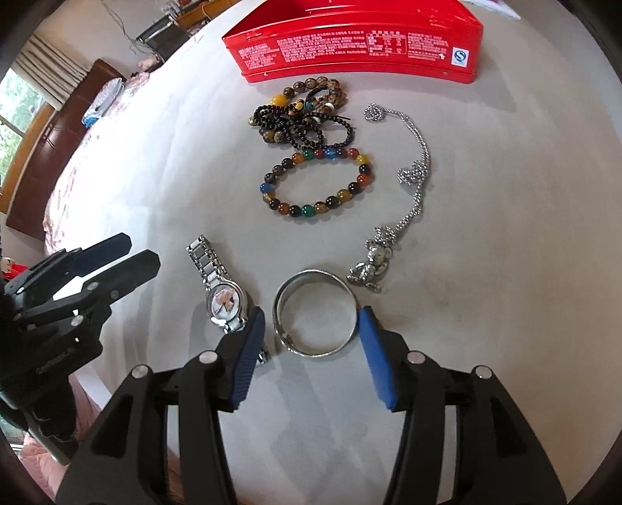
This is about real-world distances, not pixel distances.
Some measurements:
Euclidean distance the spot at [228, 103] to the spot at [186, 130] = 5.7 centimetres
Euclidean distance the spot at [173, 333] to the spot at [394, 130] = 22.2 centimetres
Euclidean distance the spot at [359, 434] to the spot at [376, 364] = 6.2 centimetres
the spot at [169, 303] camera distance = 15.8 centimetres
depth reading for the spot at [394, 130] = 15.0 centimetres
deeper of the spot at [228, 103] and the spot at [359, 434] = the spot at [228, 103]
